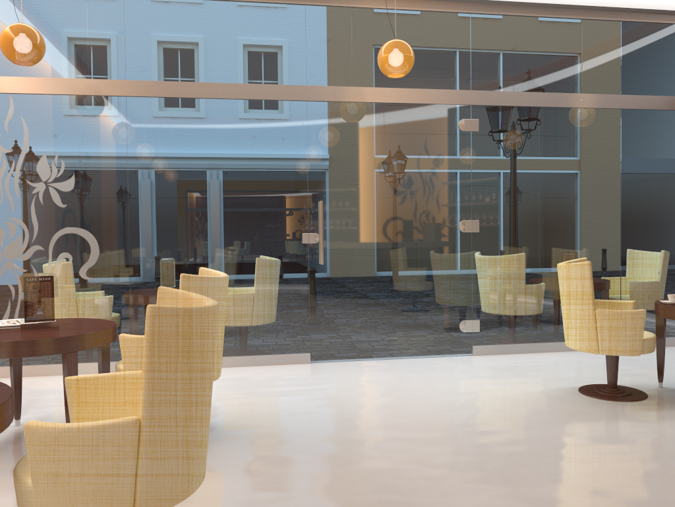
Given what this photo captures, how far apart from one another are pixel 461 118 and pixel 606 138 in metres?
1.59

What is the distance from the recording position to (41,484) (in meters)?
1.72

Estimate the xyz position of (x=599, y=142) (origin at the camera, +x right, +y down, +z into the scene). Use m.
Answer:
(2.70, -1.15, 6.03)

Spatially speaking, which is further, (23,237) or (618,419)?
(23,237)

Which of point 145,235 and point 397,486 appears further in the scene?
point 145,235

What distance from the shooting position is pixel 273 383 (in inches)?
191

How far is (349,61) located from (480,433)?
3642mm

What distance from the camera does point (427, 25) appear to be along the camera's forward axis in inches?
225

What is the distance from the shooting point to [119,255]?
209 inches

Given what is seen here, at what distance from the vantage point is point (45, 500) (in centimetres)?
172

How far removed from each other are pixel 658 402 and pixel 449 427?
1666mm

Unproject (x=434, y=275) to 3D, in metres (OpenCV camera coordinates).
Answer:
(0.96, 0.22, 5.79)

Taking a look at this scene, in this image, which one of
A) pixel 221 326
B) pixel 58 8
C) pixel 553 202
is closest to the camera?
pixel 221 326

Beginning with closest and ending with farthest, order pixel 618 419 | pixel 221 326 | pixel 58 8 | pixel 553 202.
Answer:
1. pixel 221 326
2. pixel 618 419
3. pixel 58 8
4. pixel 553 202

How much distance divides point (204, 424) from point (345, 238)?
373cm

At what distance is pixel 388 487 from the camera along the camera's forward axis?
283cm

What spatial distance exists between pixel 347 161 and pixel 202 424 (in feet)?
13.0

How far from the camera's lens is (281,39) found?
5.49 metres

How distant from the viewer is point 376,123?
5652 millimetres

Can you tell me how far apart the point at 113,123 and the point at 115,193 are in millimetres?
622

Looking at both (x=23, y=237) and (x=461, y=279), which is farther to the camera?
(x=461, y=279)

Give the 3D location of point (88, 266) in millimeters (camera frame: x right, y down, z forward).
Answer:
(-2246, 116, 5263)

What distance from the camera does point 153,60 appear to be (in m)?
5.30
